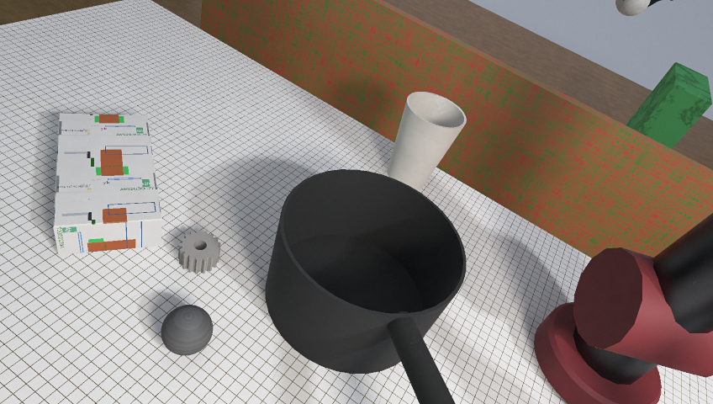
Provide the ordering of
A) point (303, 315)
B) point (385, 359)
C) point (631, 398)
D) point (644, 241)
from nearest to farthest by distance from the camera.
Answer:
point (303, 315)
point (385, 359)
point (631, 398)
point (644, 241)

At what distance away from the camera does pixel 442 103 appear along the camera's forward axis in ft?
2.036

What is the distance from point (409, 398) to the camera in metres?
0.424

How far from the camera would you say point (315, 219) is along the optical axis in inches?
19.88

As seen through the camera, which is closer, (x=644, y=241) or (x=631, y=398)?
(x=631, y=398)

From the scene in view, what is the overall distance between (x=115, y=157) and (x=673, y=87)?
2461 millimetres

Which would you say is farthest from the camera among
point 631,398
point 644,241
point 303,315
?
point 644,241

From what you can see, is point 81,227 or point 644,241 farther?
point 644,241

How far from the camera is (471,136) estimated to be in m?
0.815

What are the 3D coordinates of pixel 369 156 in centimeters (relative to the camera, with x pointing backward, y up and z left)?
(-66.8, 6.2, -1.8)

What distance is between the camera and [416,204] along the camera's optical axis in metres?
0.488

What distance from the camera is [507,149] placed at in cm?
79.4

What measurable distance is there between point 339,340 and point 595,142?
0.536 m

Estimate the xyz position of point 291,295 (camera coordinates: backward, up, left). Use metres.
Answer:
(-0.393, -0.076, 0.053)

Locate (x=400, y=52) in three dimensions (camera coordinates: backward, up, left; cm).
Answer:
(-80.5, 24.9, -7.4)

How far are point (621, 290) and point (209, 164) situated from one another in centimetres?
44.4

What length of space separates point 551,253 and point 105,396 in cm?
52.2

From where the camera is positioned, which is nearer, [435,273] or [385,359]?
[385,359]

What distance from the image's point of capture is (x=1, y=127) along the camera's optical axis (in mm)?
515

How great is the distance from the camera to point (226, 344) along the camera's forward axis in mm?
411

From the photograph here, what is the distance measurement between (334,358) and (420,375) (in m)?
0.105

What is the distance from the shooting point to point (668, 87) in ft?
7.489

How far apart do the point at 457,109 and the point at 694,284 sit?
327mm
